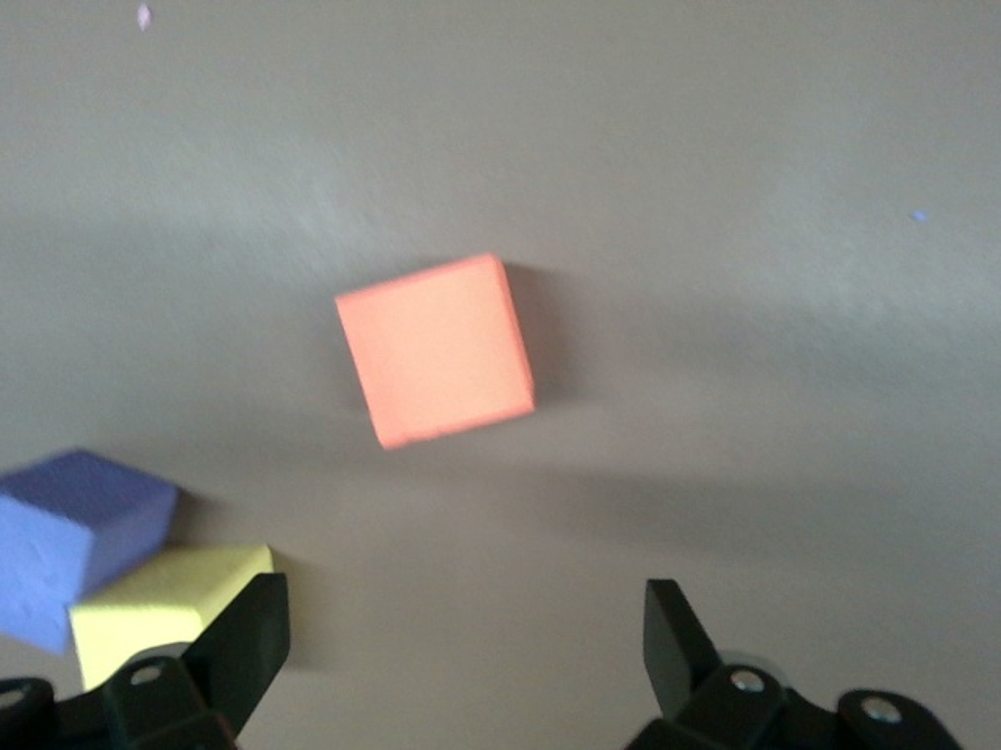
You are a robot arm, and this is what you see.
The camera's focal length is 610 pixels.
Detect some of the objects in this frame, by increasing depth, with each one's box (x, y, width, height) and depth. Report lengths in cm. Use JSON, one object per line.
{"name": "orange foam cube", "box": [335, 255, 200, 193], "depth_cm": 22.9}
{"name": "blue foam cube", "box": [0, 450, 177, 202], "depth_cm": 25.4}
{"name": "yellow foam cube", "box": [70, 545, 204, 146], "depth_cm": 26.2}

